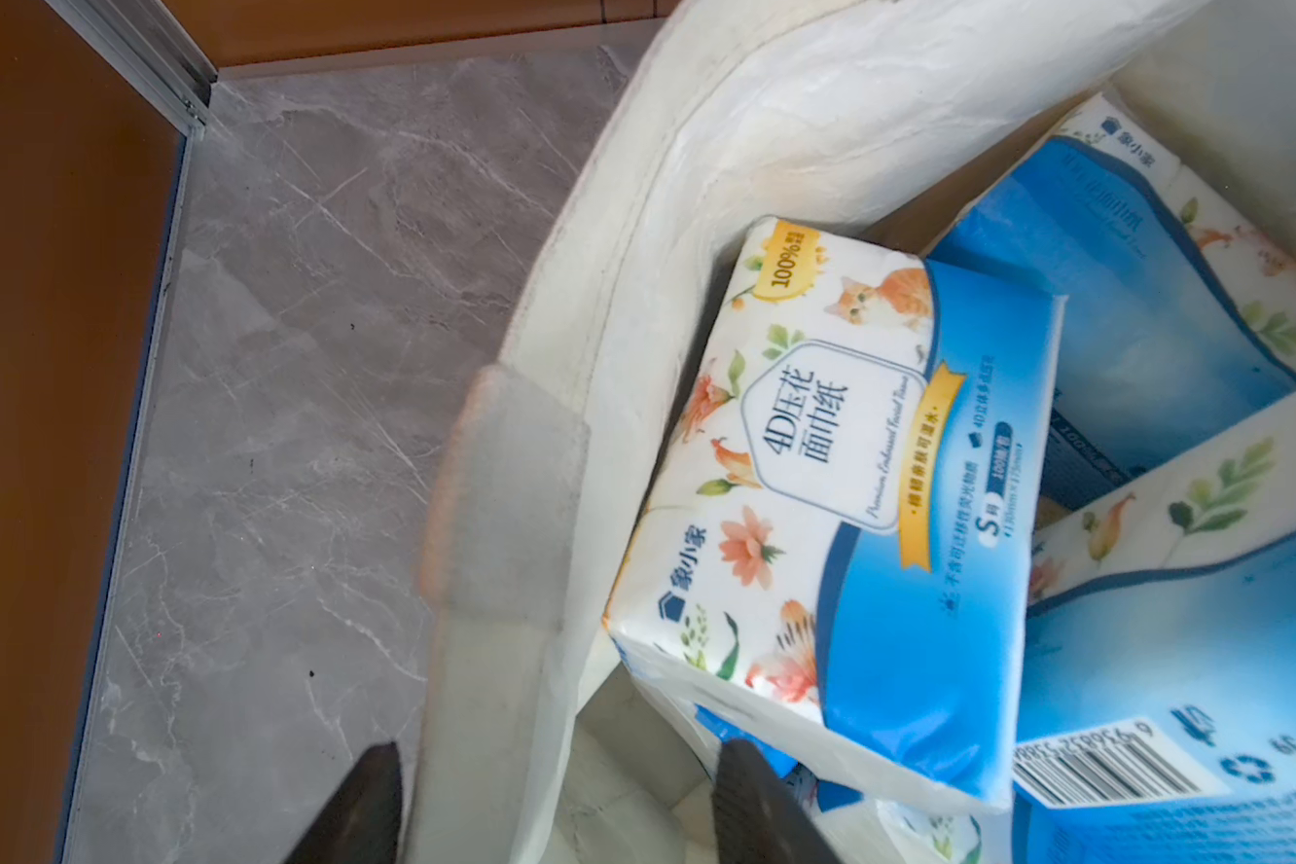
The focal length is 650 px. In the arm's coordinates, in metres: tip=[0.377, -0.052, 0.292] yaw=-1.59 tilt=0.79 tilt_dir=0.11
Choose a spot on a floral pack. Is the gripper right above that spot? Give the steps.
Floral pack: pixel (820, 585)
Going straight down, the gripper lands at: (631, 670)
Offset right in the image ≈ 0.052 m
Offset up in the image ≈ 0.029 m
Image right, in the arm's axes = (cos(yaw), sin(yaw)) = (cos(-1.59), sin(-1.59)) = (-0.019, -1.000)
Image up, in the arm's axes = (-sin(yaw), cos(yaw)) = (1.000, -0.019)
Move = offset right × image right + offset up × image up = 0.052 × (-0.019, -1.000) + 0.029 × (1.000, -0.019) = (0.028, -0.053) m
New position = tip + move = (0.377, -0.052) + (0.028, -0.053) = (0.405, -0.105) m
Distance to move = √(0.028² + (-0.053)²) = 0.060 m
Lined up (within 0.02 m)? 0.060 ≥ 0.02, so no
